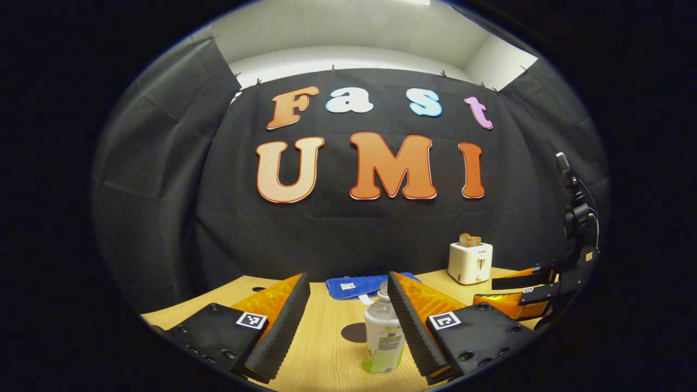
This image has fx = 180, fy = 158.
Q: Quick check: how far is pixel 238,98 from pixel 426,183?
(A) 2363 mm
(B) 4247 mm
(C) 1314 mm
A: C
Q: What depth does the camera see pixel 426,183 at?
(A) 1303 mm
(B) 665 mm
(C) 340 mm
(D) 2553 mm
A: B
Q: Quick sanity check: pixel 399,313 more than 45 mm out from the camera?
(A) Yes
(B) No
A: A
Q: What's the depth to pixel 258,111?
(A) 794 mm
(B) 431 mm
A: A
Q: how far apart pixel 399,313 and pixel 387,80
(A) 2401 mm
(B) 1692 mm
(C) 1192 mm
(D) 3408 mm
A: C
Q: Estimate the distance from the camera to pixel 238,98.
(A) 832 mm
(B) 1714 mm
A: A
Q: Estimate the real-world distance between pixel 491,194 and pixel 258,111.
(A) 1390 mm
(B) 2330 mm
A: A
